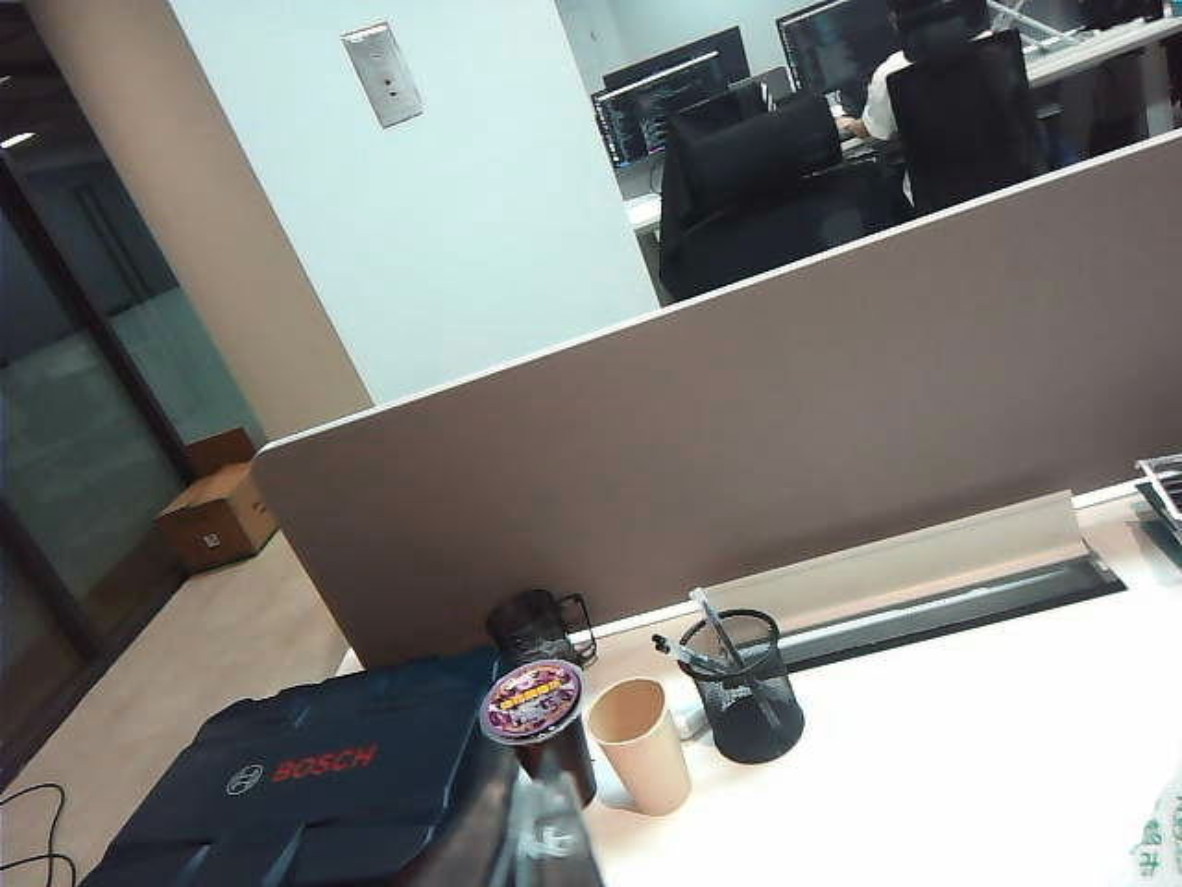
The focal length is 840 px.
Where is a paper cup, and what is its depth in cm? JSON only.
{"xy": [641, 745], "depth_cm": 66.8}
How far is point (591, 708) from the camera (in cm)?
71.0
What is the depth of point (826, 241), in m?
1.835
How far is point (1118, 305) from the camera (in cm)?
76.3
